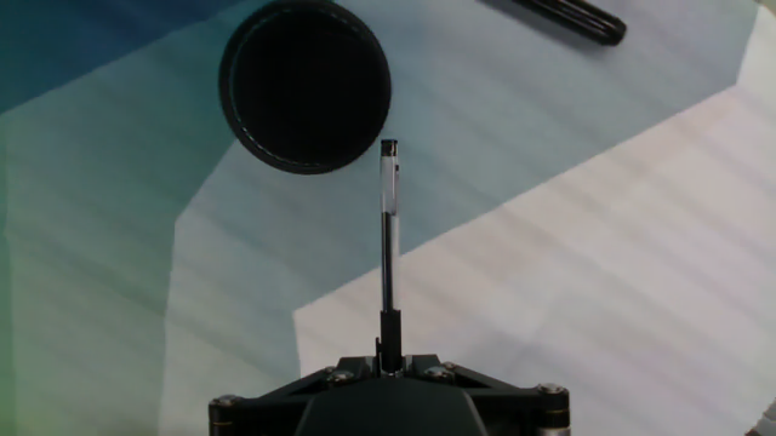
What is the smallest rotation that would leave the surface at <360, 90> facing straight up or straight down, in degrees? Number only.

1

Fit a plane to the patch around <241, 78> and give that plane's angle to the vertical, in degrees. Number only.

0

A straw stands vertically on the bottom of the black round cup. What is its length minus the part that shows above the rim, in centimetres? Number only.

9.3

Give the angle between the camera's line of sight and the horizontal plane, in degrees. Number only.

77

